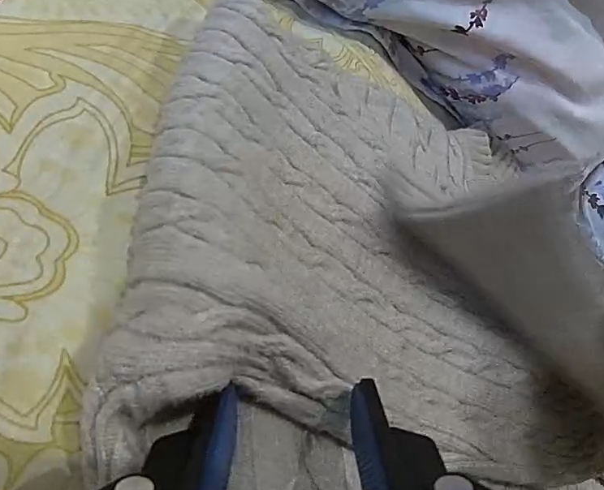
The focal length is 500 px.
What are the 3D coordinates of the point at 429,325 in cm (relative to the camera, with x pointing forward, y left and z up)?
(18.2, -4.8, -3.0)

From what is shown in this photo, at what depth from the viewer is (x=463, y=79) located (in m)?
0.27

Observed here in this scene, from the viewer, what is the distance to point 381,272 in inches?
6.97

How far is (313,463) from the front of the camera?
12.8 centimetres

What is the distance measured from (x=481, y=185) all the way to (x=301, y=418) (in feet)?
0.63

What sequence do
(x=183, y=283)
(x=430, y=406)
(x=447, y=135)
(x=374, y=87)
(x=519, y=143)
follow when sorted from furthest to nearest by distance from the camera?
(x=519, y=143)
(x=447, y=135)
(x=374, y=87)
(x=430, y=406)
(x=183, y=283)

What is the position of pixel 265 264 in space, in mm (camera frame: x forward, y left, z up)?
(144, 11, -5)

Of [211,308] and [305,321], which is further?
[305,321]

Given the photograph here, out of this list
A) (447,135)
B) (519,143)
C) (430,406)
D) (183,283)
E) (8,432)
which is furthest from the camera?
(519,143)

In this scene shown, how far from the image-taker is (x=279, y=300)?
141mm

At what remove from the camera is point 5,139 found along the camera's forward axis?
0.12 meters

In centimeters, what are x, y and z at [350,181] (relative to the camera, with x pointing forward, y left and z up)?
(18.6, -1.8, 2.4)

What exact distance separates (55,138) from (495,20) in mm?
221

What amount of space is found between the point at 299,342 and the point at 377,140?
0.11 metres

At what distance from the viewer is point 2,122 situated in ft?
0.39

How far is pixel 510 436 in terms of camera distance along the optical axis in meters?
0.18

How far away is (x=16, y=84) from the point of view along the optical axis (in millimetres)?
126

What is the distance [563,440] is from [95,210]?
7.91 inches

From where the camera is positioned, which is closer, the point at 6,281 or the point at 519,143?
the point at 6,281

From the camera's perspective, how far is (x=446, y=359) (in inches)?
7.11

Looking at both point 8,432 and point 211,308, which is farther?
point 211,308

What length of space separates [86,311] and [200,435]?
0.143 feet

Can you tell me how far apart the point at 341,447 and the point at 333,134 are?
115mm
